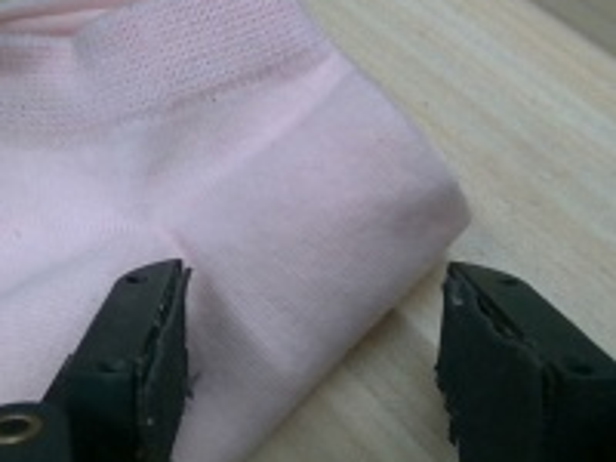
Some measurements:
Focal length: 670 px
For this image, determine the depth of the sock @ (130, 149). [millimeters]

102

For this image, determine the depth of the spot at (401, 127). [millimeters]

97

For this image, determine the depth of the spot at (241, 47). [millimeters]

100

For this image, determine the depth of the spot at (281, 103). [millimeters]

101

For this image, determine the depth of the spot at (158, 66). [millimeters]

110

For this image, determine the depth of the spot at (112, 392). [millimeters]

65

